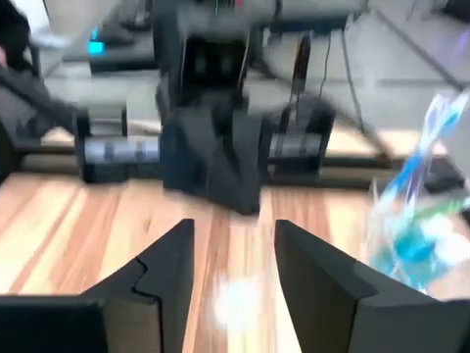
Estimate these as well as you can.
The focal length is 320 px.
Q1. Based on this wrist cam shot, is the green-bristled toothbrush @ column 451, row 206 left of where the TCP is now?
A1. No.

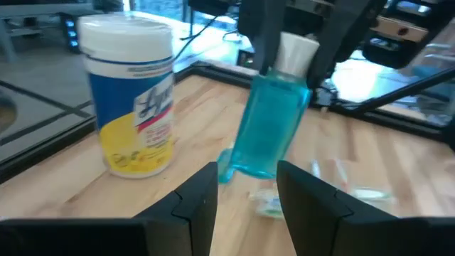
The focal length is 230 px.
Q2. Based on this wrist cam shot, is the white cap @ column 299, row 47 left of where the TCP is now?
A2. No.

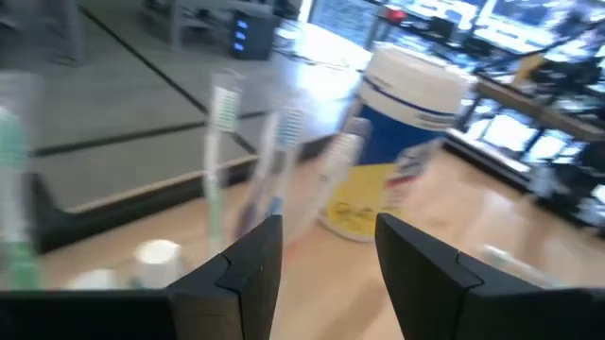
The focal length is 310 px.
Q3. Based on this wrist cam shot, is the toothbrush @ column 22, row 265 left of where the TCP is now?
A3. Yes.

